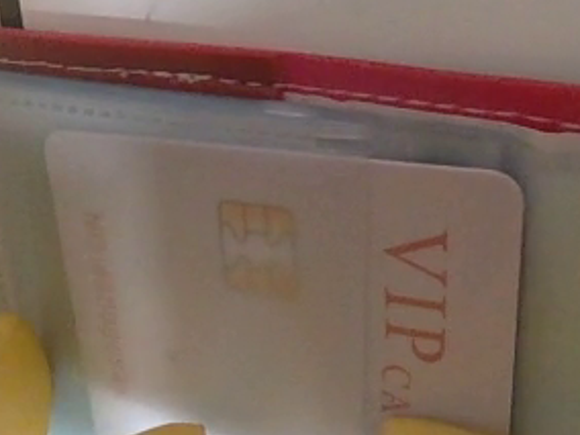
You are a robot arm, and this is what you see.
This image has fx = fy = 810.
The white credit card @ <280, 260> — depth? (in metres) Digits only. Answer: 0.088
What's farther from the viewpoint: pixel <188, 72> or pixel <52, 374>? Answer: pixel <52, 374>
How far is the white credit card @ <280, 260> to pixel <566, 364>? (in metres) Digits only. Answer: 0.031
What's the z-distance of pixel <274, 260> from the camera? (in metres) Digits only. Answer: 0.088
